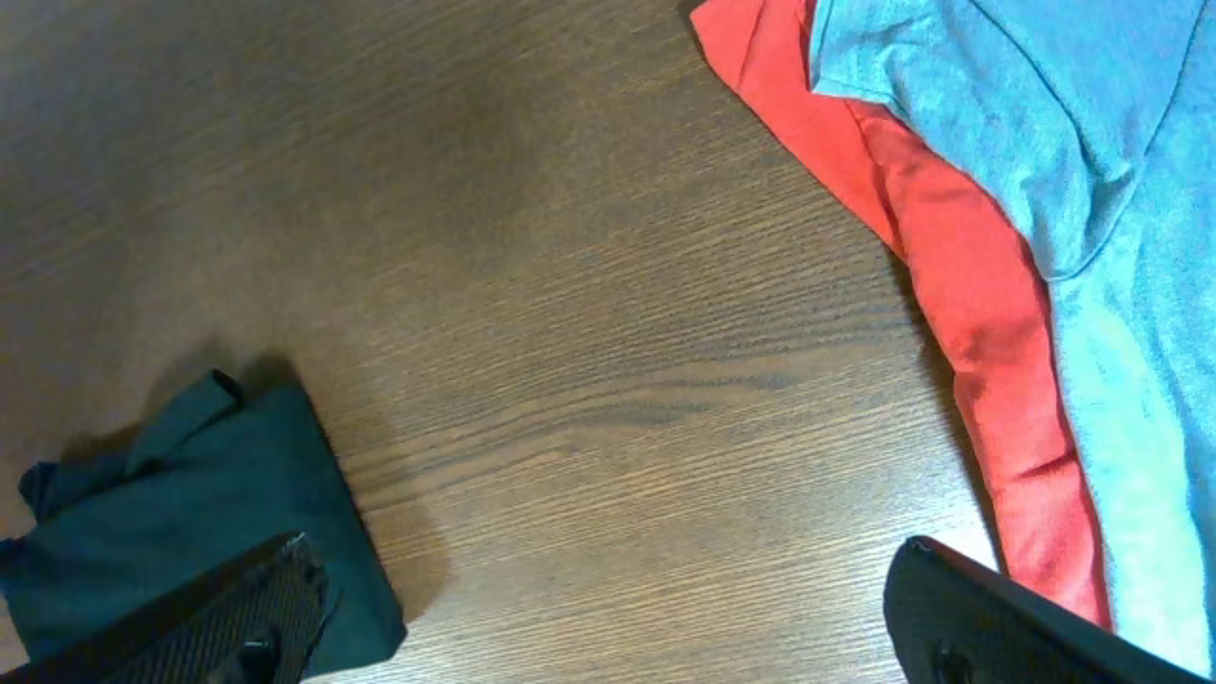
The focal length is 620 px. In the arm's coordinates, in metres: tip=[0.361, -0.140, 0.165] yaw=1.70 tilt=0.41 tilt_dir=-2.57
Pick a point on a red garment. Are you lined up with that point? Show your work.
Red garment: pixel (935, 217)
Where the gripper would land: (677, 398)
Error right in the image ≈ 0.094 m
Error up in the image ≈ 0.073 m
Image right, in the arm's axes = (cos(yaw), sin(yaw)) = (cos(1.70), sin(1.70)) = (-0.129, 0.992)
Image up, in the arm's axes = (-sin(yaw), cos(yaw)) = (-0.992, -0.129)
Move = error right × image right + error up × image up = 0.094 × (-0.129, 0.992) + 0.073 × (-0.992, -0.129) = (-0.085, 0.084) m
Target = tip + move = (0.361, -0.140) + (-0.085, 0.084) = (0.276, -0.056) m
Length of the move = √((-0.085)² + 0.084²) = 0.120 m
Lined up (within 0.02 m)? 0.120 ≥ 0.02, so no
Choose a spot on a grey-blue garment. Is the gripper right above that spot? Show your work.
Grey-blue garment: pixel (1049, 92)
Where the gripper would land: (677, 398)
Error right in the image ≈ 0.127 m
Error up in the image ≈ 0.114 m
Image right, in the arm's axes = (cos(yaw), sin(yaw)) = (cos(1.70), sin(1.70)) = (-0.129, 0.992)
Image up, in the arm's axes = (-sin(yaw), cos(yaw)) = (-0.992, -0.129)
Move = error right × image right + error up × image up = 0.127 × (-0.129, 0.992) + 0.114 × (-0.992, -0.129) = (-0.129, 0.111) m
Target = tip + move = (0.361, -0.140) + (-0.129, 0.111) = (0.232, -0.029) m
Length of the move = √((-0.129)² + 0.111²) = 0.170 m
Lined up (within 0.02 m)? 0.170 ≥ 0.02, so no
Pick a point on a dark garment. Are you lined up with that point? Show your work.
Dark garment: pixel (225, 477)
Where the gripper would land: (677, 398)
Error right in the image ≈ -0.216 m
Error up in the image ≈ -0.046 m
Image right, in the arm's axes = (cos(yaw), sin(yaw)) = (cos(1.70), sin(1.70)) = (-0.129, 0.992)
Image up, in the arm's axes = (-sin(yaw), cos(yaw)) = (-0.992, -0.129)
Move = error right × image right + error up × image up = -0.216 × (-0.129, 0.992) + (-0.046) × (-0.992, -0.129) = (0.073, -0.208) m
Target = tip + move = (0.361, -0.140) + (0.073, -0.208) = (0.434, -0.348) m
Length of the move = √(0.073² + (-0.208)²) = 0.220 m
Lined up (within 0.02 m)? 0.220 ≥ 0.02, so no
